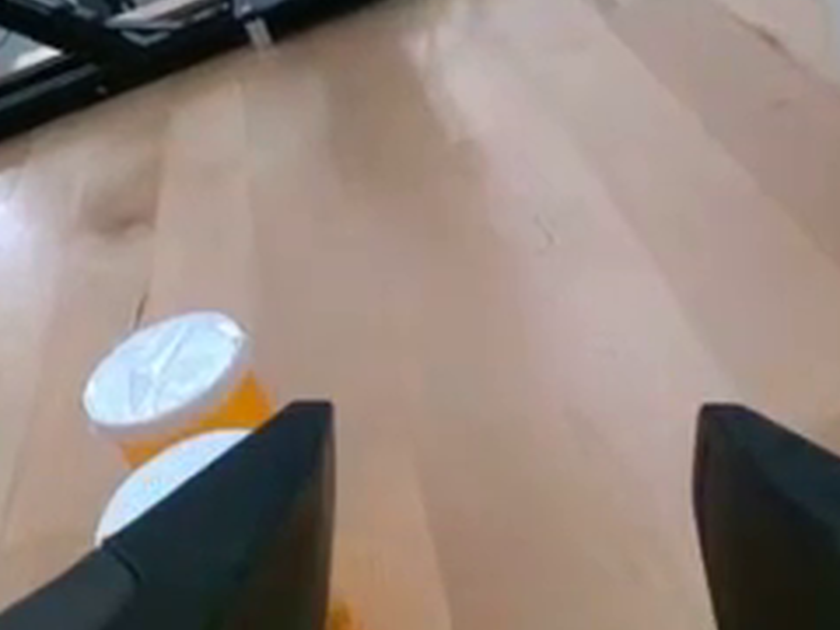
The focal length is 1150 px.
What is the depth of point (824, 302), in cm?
31.1
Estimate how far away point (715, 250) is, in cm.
34.6
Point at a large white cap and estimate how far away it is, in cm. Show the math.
Location: (180, 365)
Edge pixels: (109, 433), (225, 316)
Apparent span = √((225 − 109)² + (433 − 316)²) = 165 px
Real span ≈ 4.2 cm
Depth = focal length × real span / apparent span = 1150 × 4.2 / 165 = 29.3 cm
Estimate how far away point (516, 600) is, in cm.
25.9
